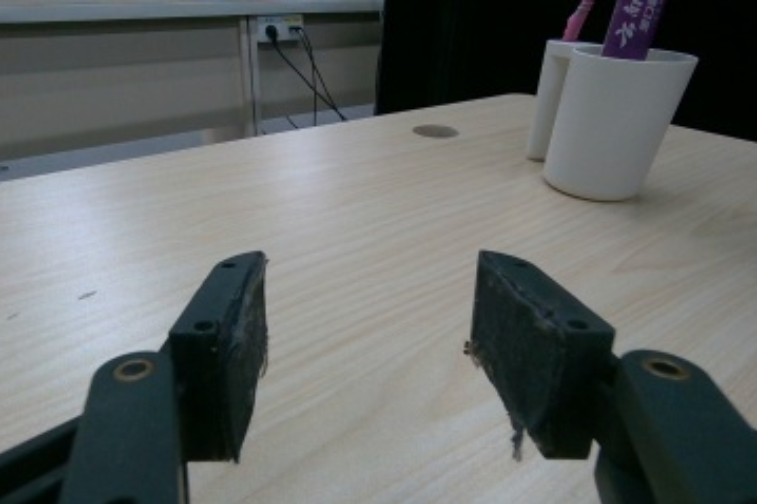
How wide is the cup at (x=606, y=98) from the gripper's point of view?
10.1 cm

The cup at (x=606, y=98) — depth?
29.9 cm

